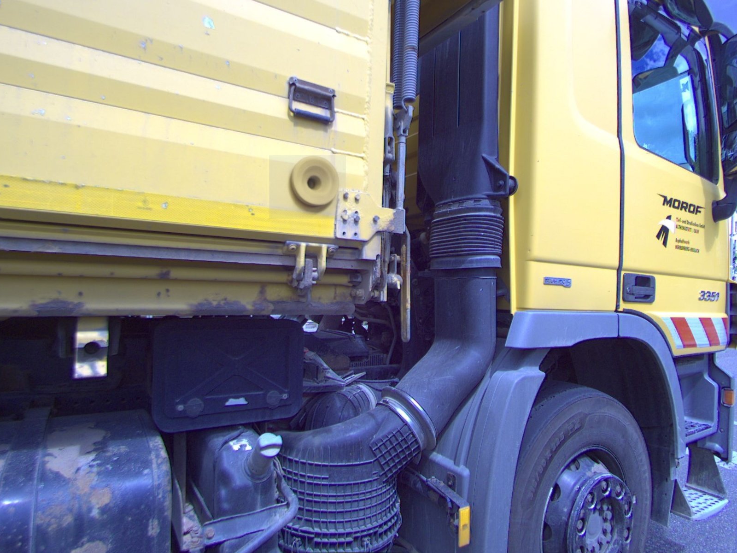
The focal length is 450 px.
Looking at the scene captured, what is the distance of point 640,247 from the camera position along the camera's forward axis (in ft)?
6.63

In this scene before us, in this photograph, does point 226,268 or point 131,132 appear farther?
point 131,132

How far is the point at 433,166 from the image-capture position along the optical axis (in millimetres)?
1798

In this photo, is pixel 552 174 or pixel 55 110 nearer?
pixel 55 110

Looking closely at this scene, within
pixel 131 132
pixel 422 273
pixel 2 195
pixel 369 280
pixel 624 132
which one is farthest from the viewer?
pixel 369 280

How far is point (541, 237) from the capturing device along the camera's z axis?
1453mm

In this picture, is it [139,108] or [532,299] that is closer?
[139,108]

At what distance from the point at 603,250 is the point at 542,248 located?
0.31 meters

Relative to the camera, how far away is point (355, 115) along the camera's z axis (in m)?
1.22

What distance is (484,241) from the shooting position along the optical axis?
5.66ft

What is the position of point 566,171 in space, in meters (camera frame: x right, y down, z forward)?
(0.69, -0.35, 1.60)

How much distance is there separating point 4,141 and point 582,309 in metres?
1.87

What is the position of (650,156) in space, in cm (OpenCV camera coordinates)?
(127, -52, 209)

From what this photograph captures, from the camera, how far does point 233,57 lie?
107 centimetres

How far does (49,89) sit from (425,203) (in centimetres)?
137

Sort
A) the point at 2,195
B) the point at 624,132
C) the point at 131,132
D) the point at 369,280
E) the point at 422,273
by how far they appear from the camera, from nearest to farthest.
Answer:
the point at 2,195 < the point at 131,132 < the point at 422,273 < the point at 624,132 < the point at 369,280

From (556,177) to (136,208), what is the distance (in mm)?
1319

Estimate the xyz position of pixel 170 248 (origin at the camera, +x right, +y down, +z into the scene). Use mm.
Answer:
(-516, -69, 1166)

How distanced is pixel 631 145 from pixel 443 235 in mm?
964

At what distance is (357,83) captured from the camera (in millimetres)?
1172

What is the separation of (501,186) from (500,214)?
0.34 ft

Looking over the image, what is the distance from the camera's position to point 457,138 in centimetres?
169

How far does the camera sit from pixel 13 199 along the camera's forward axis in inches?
41.3
